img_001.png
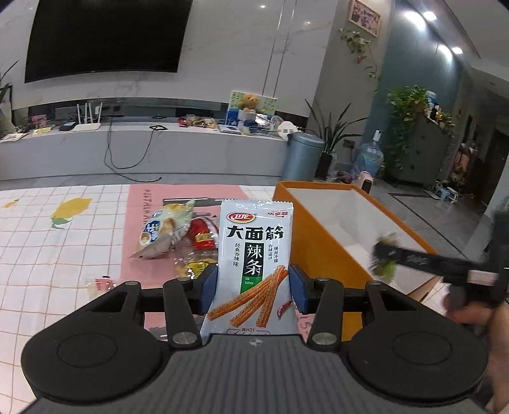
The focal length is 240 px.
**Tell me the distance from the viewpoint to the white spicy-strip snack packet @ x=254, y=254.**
about 139 mm

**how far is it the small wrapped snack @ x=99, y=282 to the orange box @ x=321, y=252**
about 303 mm

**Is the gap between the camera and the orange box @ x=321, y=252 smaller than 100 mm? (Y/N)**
N

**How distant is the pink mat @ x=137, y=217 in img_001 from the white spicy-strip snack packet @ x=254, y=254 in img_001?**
about 373 mm

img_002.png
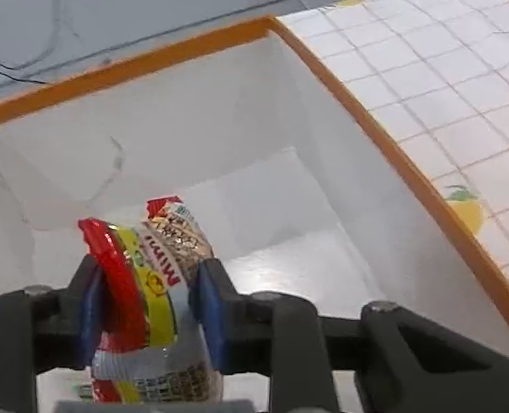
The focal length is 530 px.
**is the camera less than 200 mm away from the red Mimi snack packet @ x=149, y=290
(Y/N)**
Y

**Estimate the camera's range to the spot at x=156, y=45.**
about 1517 mm

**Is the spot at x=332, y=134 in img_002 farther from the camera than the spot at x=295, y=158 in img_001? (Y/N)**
N

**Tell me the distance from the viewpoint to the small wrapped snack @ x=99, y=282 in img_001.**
about 250 mm

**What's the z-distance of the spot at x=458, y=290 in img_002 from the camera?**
about 190 mm

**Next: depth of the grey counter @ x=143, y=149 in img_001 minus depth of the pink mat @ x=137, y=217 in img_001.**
about 919 mm

